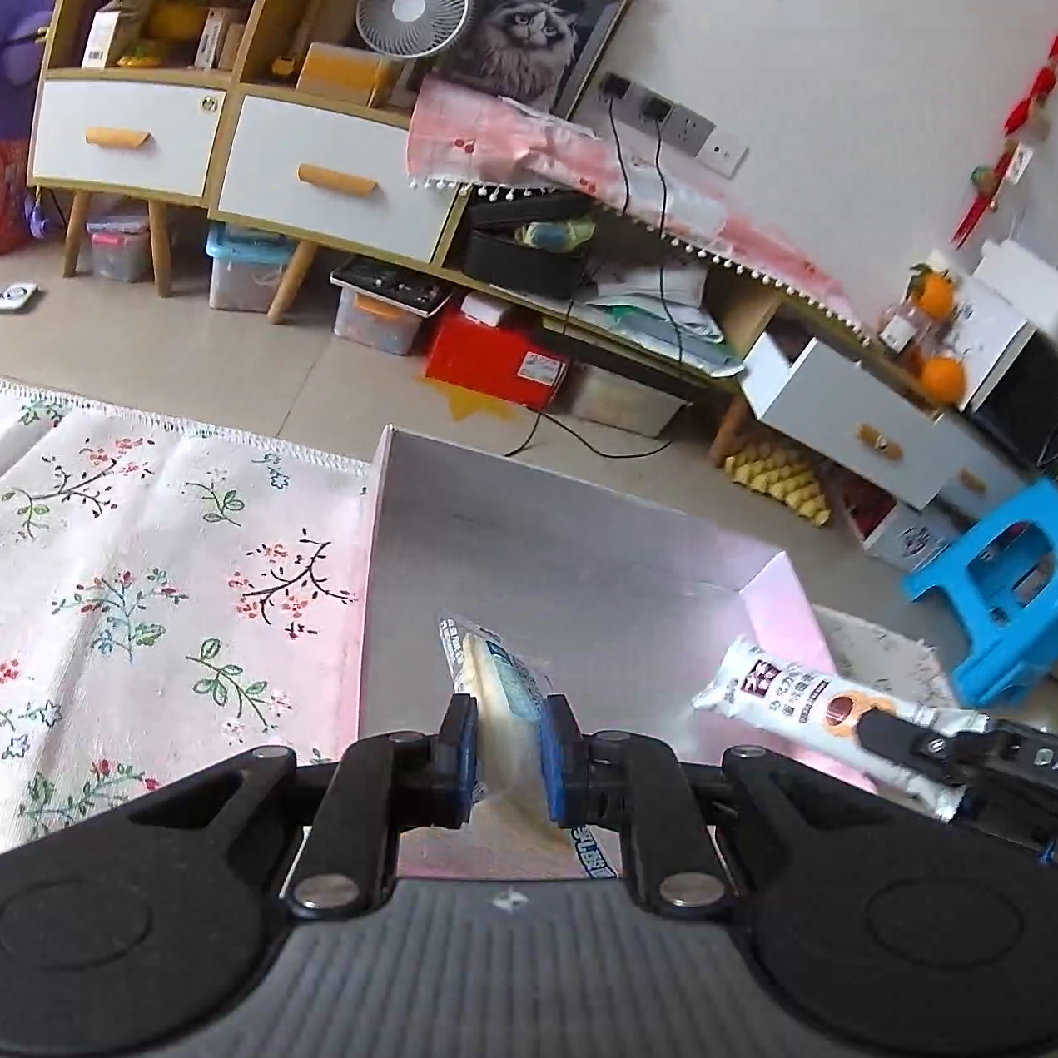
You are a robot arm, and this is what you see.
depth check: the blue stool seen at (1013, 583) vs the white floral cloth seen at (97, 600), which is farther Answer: The blue stool is further.
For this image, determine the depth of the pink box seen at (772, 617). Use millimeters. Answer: Depth: 351 millimeters.
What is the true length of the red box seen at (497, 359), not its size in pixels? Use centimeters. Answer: I make the red box seen at (497, 359) about 22.6 centimeters.
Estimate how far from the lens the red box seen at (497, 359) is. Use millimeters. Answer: 993 millimeters.
